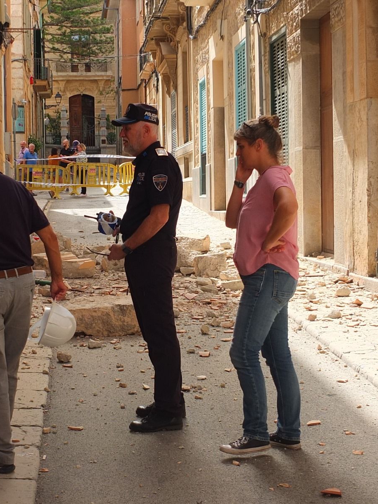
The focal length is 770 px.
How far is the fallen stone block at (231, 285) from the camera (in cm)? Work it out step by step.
Edge pixels: (221, 286), (243, 283)
Physical size ≈ 26.3 cm
Size in the image = sqrt((243 - 221)^2 + (286 - 283)^2) = 22 px
Distance = focal length * physical size / size in the image = 770 * 26.3 / 22 = 920.5 cm
